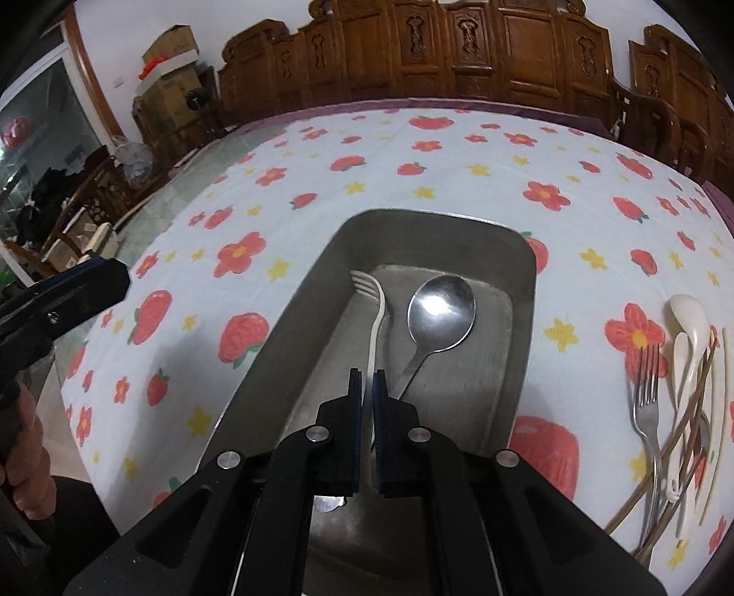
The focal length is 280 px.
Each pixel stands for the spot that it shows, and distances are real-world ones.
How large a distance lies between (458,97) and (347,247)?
1.12m

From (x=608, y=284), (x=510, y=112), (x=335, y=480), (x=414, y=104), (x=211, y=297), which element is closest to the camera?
(x=335, y=480)

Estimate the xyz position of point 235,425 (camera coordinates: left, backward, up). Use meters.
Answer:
(0.065, -0.122, -0.058)

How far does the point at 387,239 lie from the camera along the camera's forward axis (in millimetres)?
195

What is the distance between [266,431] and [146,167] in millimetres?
1889

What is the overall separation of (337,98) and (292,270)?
50.20 inches

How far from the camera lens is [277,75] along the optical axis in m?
1.07

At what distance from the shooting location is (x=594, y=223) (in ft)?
0.68

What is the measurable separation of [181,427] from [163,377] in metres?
0.06

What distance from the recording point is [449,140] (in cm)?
35.0

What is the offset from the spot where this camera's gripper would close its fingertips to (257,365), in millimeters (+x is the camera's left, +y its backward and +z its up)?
(55, -4, 8)

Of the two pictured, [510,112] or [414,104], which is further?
[414,104]

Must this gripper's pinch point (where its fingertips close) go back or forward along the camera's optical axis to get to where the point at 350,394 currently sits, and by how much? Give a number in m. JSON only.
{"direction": "back", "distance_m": 0.026}

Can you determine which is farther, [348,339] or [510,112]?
[510,112]

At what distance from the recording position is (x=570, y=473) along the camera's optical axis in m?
0.11

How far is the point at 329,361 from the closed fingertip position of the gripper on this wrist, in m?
0.06

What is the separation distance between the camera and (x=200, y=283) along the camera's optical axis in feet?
0.90

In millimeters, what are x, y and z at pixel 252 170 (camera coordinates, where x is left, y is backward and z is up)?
(206, -442, 254)

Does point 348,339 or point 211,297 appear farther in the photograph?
point 211,297

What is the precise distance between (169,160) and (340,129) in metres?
1.48

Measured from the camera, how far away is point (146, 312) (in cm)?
27.2

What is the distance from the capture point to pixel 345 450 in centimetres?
7.5

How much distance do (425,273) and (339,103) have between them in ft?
4.23

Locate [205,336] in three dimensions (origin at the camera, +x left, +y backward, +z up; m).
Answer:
(0.143, -0.224, -0.024)

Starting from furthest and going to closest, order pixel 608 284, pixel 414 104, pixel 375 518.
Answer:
pixel 414 104 → pixel 608 284 → pixel 375 518

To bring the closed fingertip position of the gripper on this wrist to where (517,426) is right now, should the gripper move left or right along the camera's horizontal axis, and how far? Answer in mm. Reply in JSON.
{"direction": "right", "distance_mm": 85}

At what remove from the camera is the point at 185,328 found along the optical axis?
0.24 m
